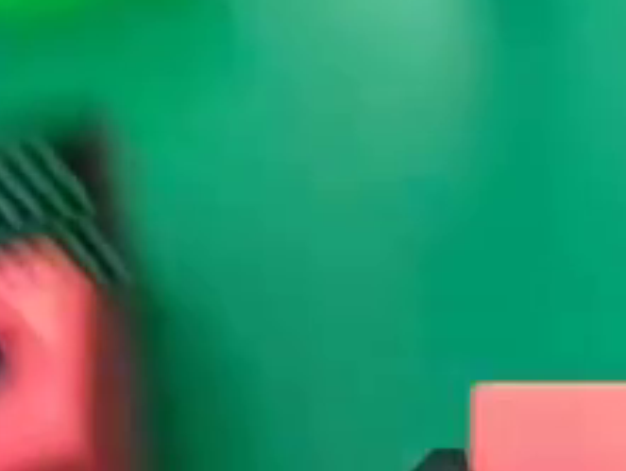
When point (219,407) and point (148,217) are compared by distance to the camera, the closer is point (219,407).
In camera coordinates, point (579,409) has a depth of 3.7 inches.
Point (363,86) appears at a camera distance of 12.9 inches.
Along the camera's viewing axis, point (32,273) is 9.9 inches out.
The estimated depth of point (228,146) from the camera is 12.8 inches.
The straight-line distance between point (32,273) and point (219,407) is 2.3 inches.
The distance of point (579,409) from point (228,146) is about 9.5 inches.
In the real scene, point (363,86) and point (29,151) are separated by 4.4 inches, point to point.
